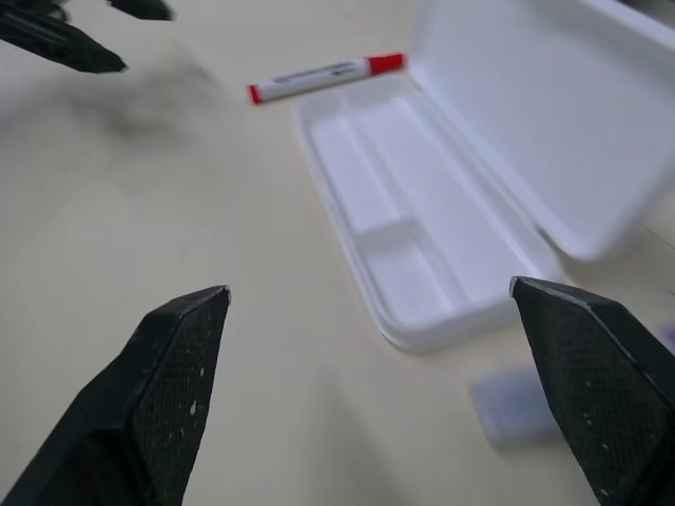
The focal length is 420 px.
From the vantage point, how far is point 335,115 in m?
0.34

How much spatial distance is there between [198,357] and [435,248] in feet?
0.62

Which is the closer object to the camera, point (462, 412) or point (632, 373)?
point (632, 373)

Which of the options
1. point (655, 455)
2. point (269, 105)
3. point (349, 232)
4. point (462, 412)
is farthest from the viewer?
point (269, 105)

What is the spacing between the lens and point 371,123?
1.073ft

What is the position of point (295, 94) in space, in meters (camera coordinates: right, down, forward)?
(-0.032, -0.142, 0.369)

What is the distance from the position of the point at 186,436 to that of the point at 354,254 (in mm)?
183

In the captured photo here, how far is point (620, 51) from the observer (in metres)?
0.17

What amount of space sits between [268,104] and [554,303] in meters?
0.33

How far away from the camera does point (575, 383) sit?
0.07 metres

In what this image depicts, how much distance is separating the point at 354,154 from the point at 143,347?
26.0 cm

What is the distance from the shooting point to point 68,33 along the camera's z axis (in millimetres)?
273

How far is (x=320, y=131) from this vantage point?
1.080ft

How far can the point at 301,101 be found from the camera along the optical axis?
360 mm

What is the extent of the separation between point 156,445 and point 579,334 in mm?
74

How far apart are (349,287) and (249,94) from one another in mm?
224

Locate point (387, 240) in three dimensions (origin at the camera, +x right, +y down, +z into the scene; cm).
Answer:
(3.5, -0.8, 25.6)

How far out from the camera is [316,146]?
1.048 feet

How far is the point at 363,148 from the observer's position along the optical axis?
1.016ft

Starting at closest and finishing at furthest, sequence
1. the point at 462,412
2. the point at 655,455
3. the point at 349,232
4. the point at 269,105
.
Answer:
the point at 655,455
the point at 462,412
the point at 349,232
the point at 269,105

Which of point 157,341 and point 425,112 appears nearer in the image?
point 157,341

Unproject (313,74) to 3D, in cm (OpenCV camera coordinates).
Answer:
(-1.5, -15.8, 36.4)

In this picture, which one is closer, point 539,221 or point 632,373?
point 632,373
